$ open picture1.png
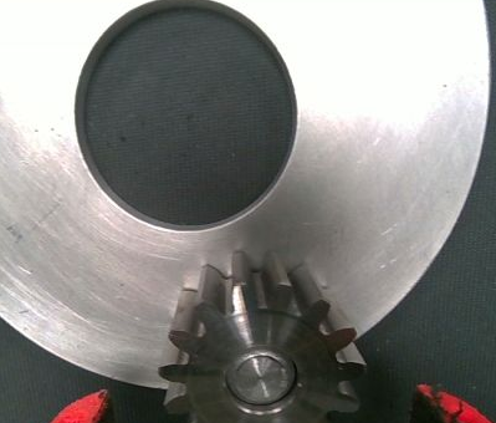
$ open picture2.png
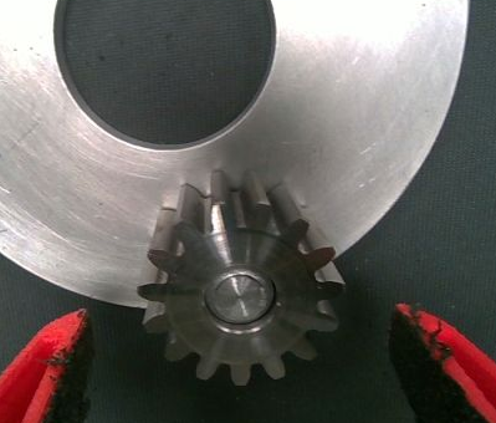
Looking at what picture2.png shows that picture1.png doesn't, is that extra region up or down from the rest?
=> down
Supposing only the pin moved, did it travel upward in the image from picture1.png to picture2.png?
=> yes
